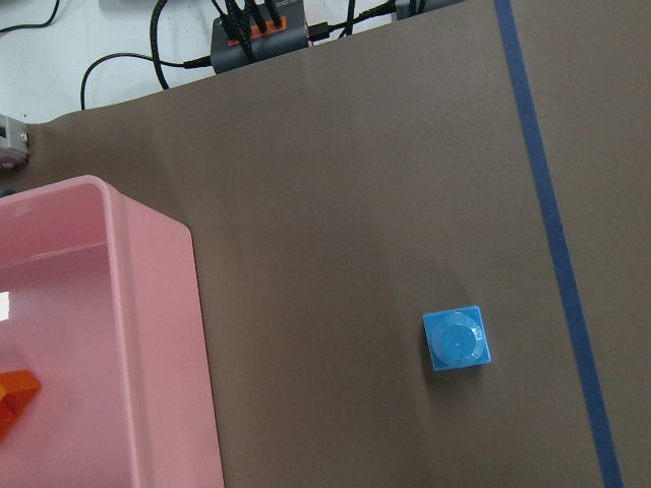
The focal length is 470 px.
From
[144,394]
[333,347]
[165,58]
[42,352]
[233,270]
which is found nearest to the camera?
[144,394]

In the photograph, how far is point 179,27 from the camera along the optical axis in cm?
49.6

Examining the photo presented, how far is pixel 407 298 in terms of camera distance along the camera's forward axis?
0.306 meters

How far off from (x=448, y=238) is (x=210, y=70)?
0.309 metres

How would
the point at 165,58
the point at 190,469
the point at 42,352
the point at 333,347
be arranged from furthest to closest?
the point at 165,58
the point at 42,352
the point at 333,347
the point at 190,469

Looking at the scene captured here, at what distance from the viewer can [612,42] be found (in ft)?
0.974

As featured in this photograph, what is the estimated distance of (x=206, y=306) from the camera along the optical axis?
335 millimetres

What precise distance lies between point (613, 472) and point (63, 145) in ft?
1.454

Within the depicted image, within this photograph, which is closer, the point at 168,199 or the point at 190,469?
the point at 190,469

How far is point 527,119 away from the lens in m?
0.303

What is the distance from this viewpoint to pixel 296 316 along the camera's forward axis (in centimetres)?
32.0

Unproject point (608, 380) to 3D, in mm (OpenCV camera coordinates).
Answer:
(165, 81, 274)

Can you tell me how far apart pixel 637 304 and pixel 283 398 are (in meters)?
0.226

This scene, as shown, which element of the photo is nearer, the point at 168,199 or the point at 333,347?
the point at 333,347

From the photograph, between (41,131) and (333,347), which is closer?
(333,347)

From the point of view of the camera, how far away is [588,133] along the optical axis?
293 mm

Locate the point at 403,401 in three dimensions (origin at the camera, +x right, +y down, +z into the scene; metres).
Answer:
(0.048, 0.101, 0.298)

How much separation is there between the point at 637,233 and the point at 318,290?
19.8cm

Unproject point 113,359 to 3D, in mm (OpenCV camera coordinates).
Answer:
(-156, 86, 345)

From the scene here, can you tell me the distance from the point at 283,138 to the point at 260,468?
227 mm

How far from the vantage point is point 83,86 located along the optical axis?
0.474 m

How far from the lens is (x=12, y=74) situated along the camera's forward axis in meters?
0.541

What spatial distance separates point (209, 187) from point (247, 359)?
127mm
